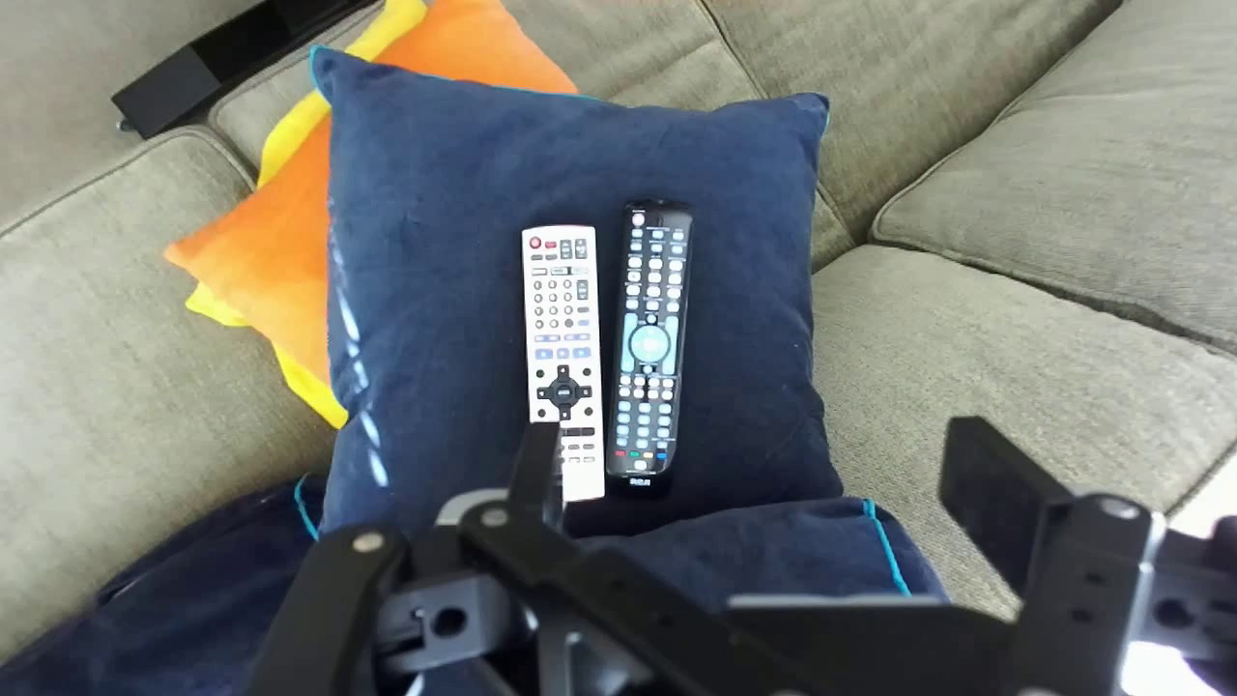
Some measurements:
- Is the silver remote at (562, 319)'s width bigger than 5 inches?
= nope
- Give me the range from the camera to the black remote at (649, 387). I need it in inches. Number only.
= 19
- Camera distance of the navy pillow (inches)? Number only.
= 20
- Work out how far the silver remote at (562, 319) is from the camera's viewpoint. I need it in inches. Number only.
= 19
